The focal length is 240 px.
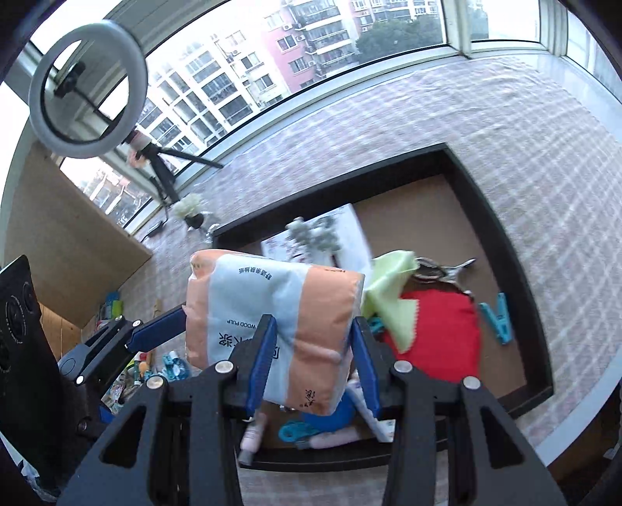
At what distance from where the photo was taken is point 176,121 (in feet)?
1.308

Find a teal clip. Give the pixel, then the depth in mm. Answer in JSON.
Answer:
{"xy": [500, 317], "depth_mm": 194}

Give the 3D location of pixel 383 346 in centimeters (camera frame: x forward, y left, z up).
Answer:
(9.2, -3.0, -3.6)

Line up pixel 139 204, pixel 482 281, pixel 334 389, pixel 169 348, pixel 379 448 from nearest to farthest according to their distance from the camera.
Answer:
1. pixel 334 389
2. pixel 379 448
3. pixel 482 281
4. pixel 169 348
5. pixel 139 204

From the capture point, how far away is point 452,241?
24.9cm

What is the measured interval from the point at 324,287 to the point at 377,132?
0.350m

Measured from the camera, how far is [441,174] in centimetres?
28.4

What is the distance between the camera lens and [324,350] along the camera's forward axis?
11.2cm

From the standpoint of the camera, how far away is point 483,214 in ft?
0.694

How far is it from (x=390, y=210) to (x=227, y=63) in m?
0.432

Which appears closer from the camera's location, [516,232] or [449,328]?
[449,328]

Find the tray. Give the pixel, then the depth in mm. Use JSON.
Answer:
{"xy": [517, 273], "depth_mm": 171}

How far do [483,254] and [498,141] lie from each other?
0.731ft

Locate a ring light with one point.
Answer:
(88, 90)

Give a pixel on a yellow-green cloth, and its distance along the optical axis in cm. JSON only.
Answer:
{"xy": [389, 284], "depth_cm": 20.2}

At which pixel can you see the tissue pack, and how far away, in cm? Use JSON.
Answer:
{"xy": [255, 295], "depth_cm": 12.5}

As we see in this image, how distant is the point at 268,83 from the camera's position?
0.411 meters

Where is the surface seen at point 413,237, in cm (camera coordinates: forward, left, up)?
(26.9, -12.2, 2.7)

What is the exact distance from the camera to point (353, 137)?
36.9cm

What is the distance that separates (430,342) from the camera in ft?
0.609

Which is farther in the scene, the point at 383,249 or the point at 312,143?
the point at 312,143

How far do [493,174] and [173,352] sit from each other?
57.4 cm

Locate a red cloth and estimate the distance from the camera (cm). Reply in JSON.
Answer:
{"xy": [439, 331], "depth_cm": 18.9}
